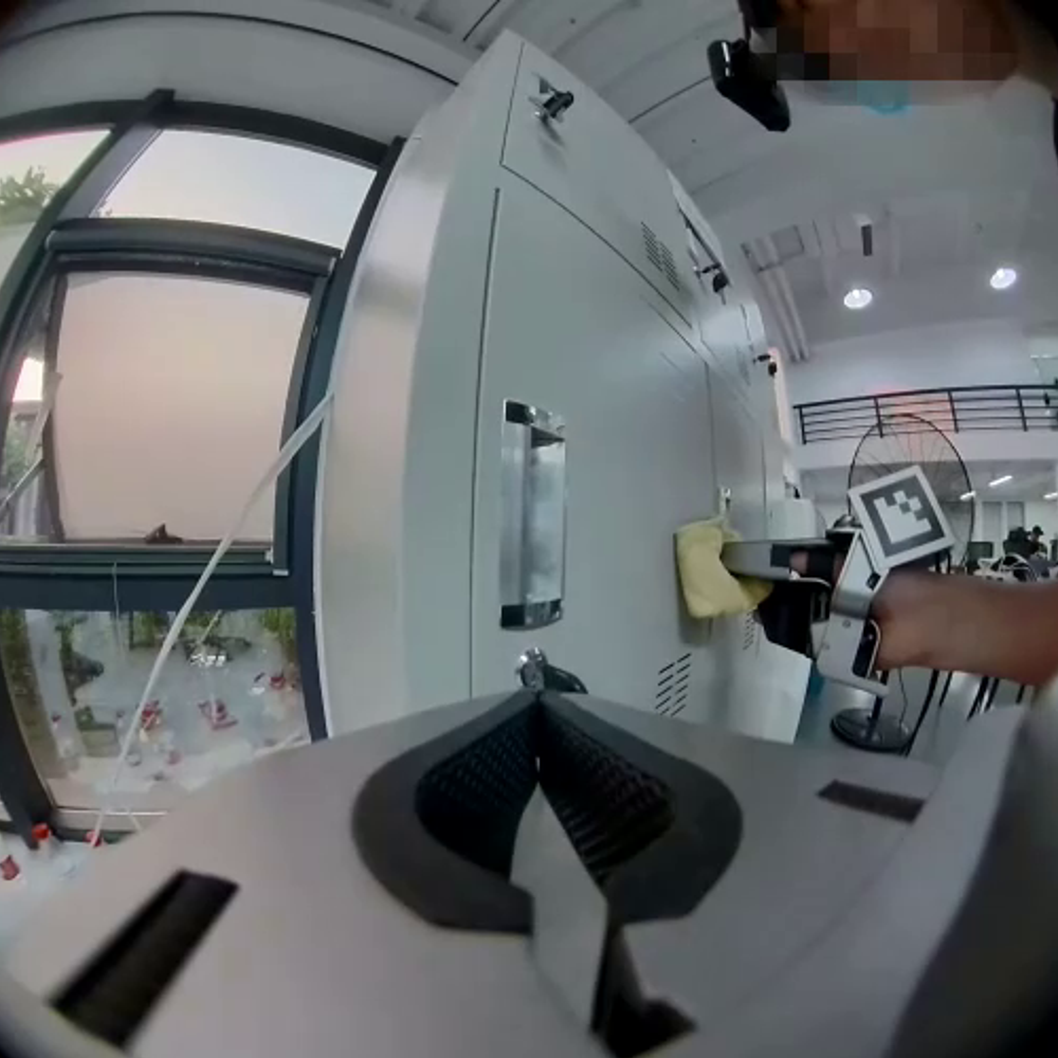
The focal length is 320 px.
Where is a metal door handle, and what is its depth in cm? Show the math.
Location: (532, 515)
Edges: (530, 627), (535, 410)
Size in the image = sqrt((535 - 530)^2 + (627 - 410)^2) = 217 px
Real size: about 10.9 cm
Depth = focal length * real size / size in the image = 320 * 10.9 / 217 = 16.1 cm
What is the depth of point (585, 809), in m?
0.076
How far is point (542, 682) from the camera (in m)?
0.148
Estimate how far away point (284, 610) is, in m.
0.607
